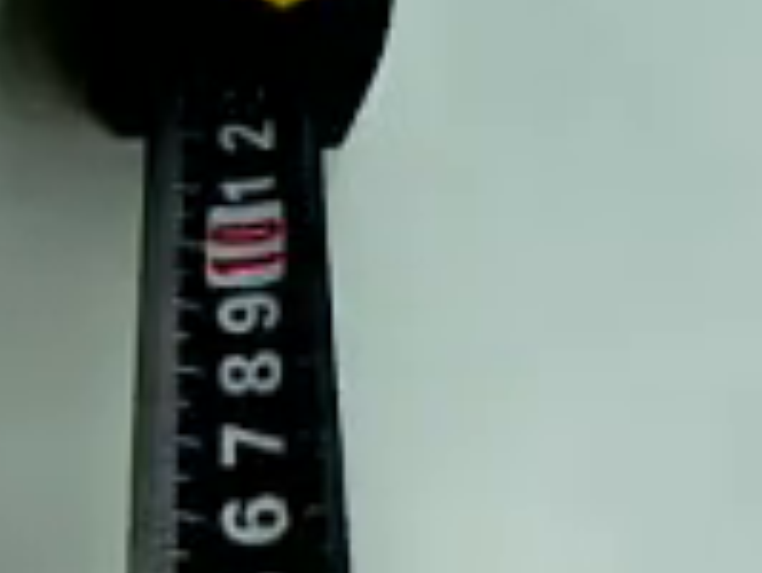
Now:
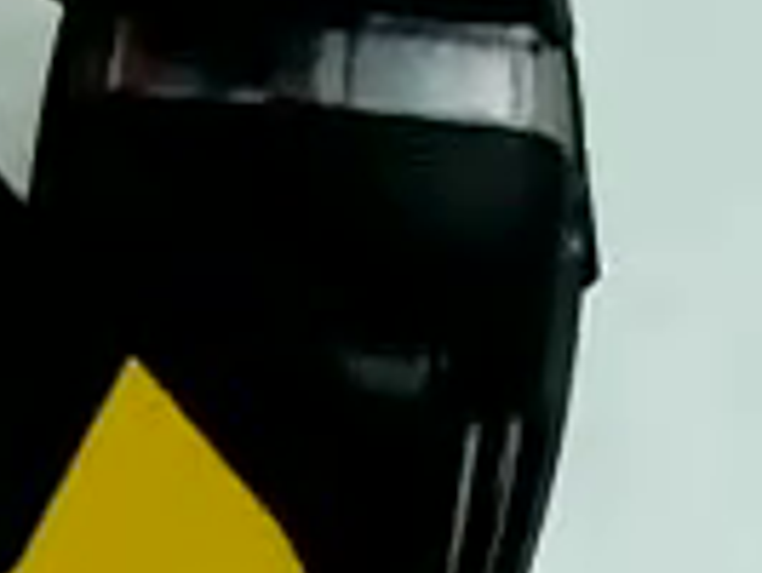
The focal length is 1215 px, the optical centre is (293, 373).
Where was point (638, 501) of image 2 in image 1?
out of view
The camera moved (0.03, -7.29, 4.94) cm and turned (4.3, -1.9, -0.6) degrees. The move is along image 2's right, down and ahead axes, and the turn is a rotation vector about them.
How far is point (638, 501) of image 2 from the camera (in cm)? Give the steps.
Match in image 1: out of view, so can't triangulate
Estimated depth ≈ 16.2 cm
